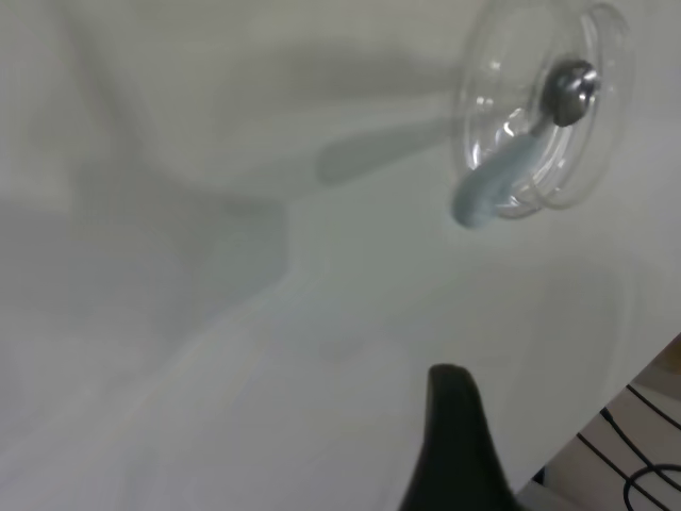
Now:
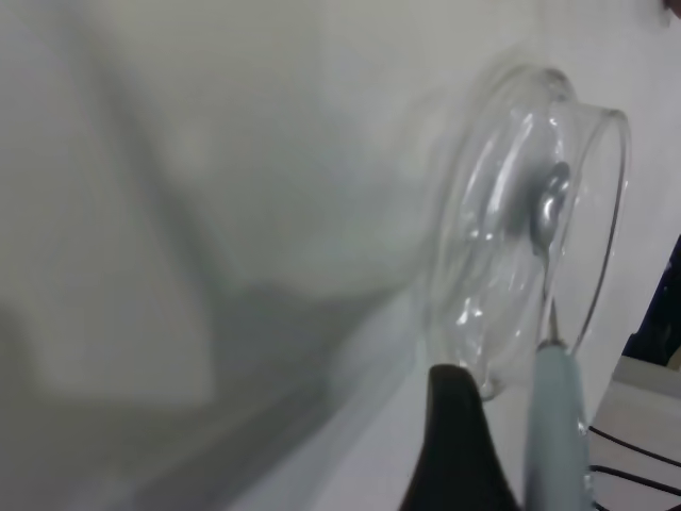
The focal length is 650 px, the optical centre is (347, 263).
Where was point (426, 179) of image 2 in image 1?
[459, 36]
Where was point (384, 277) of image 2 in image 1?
[422, 92]
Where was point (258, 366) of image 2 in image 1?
[331, 101]
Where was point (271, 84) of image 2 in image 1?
out of view
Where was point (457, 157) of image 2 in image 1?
[487, 30]
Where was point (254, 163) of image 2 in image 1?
out of view
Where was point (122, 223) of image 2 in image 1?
out of view
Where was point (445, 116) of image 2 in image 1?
out of view
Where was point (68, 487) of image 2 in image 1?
[233, 104]
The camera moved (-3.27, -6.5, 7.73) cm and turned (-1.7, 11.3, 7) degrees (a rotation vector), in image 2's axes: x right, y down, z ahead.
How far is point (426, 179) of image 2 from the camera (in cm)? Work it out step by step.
In image 1: (459, 36)
Lens distortion: small
Without the rotation = (459, 36) rotated by (1.7, -11.3, -7) degrees = (301, 12)
Shift in y = 12 - 179 = -167 px
Pixels from centre = 12 - 263 = -251 px
Depth = (focal length * move down - pixels from centre * move ahead) / shift = (650 * (-6.5) - (-251) * 7.73) / (-167) = (-4225 - (-1940.23)) / (-167) = -2284.77 / (-167) = 13.7 cm
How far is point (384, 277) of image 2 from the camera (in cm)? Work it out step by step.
In image 1: (422, 92)
Lens distortion: small
Without the rotation = (422, 92) rotated by (1.7, -11.3, -7) degrees = (271, 71)
Shift in y = 71 - 277 = -206 px
Pixels from centre = 71 - 263 = -192 px
Depth = (focal length * move down - pixels from centre * move ahead) / shift = (650 * (-6.5) - (-192) * 7.73) / (-206) = (-4225 - (-1484.16)) / (-206) = -2740.84 / (-206) = 13.3 cm
